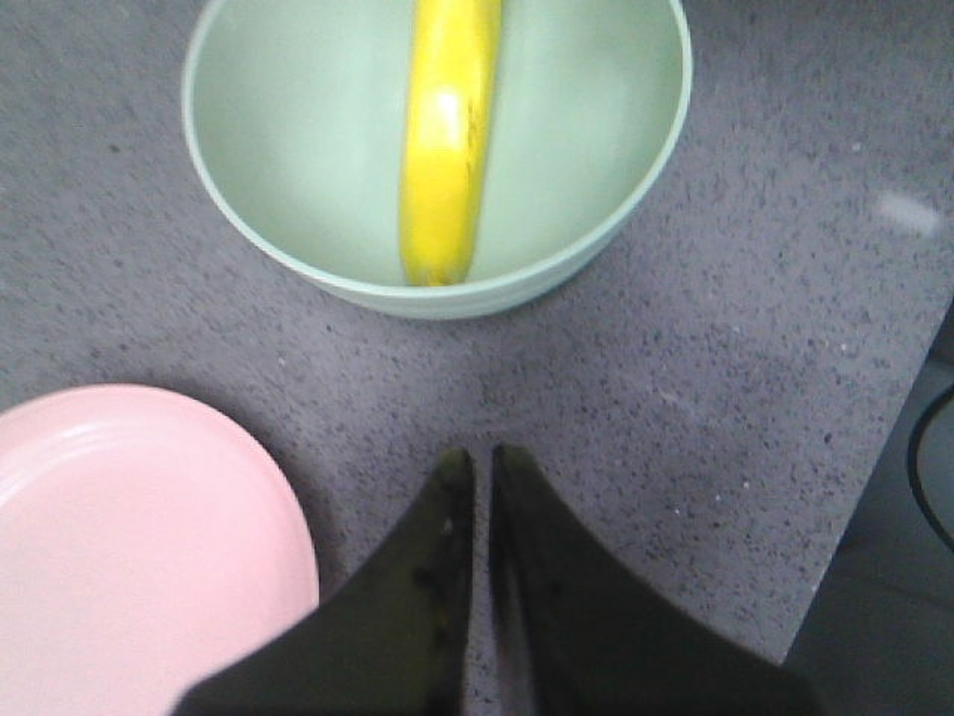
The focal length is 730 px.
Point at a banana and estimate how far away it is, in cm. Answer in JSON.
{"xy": [455, 30], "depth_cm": 30.8}
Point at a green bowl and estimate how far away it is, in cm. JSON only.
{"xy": [292, 82], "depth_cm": 33.4}
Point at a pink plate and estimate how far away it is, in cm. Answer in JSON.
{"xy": [157, 555], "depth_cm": 30.7}
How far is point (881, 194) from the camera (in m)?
0.352
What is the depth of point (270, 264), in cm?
35.6
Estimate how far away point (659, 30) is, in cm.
29.1
